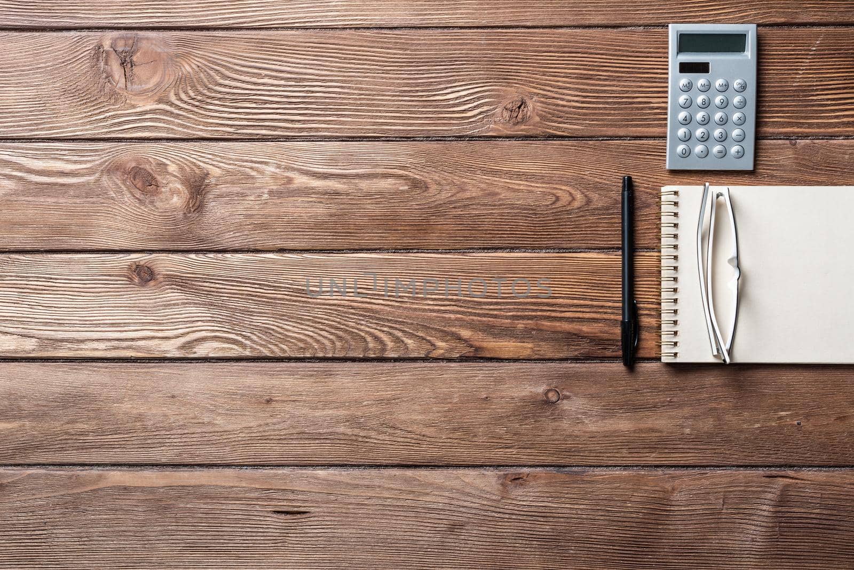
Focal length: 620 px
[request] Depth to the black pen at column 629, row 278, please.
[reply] About 48.8 cm.
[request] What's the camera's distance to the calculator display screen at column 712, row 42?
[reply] It's about 48.6 cm away.
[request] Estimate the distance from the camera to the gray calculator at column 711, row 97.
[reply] That's 48.6 cm.
